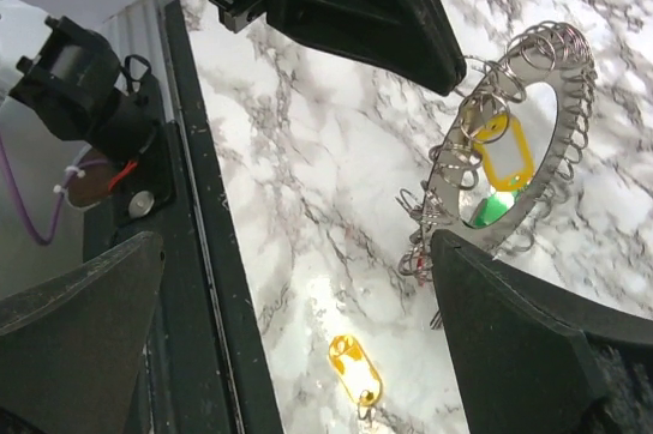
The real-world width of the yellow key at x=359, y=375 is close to two centimetres.
